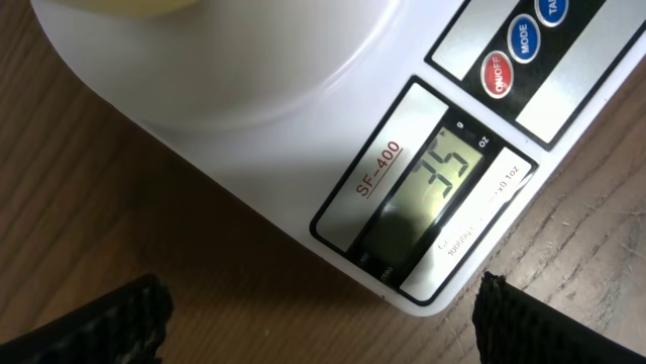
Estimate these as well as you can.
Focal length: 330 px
The scale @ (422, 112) closer than 20cm to the fingertips? Answer yes or no. -> yes
